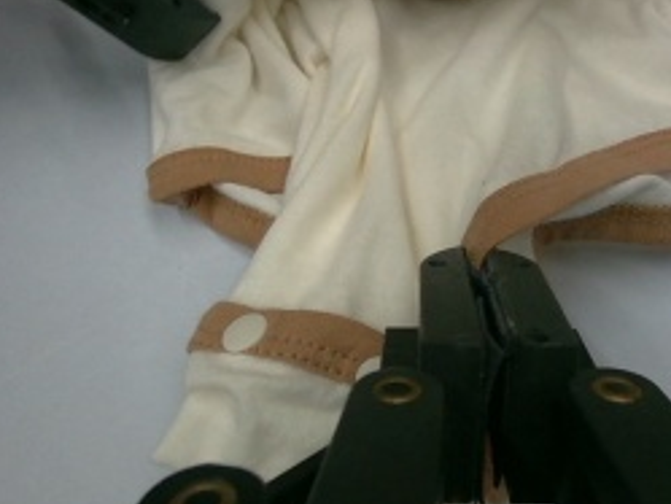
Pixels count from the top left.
> Of pixel (645, 351) and pixel (467, 346), which has the smaller depth?
Pixel (467, 346).
> depth from camera for pixel (57, 187)
(in centimeters) No need to be exact.
18 cm.
> Q: distance between pixel (57, 187) and pixel (499, 133)? (in centimeters) No need to be exact.
12 cm.
> So how far is pixel (645, 351) from pixel (152, 165)? (in centimeters) No need to be exact.
13 cm.
> I need to know if pixel (9, 181) is closer than 42 cm to the camera. (Y/N)
Y.
> How far does the camera sit from pixel (499, 133)? (in centimeters) No need to be exact.
14 cm.
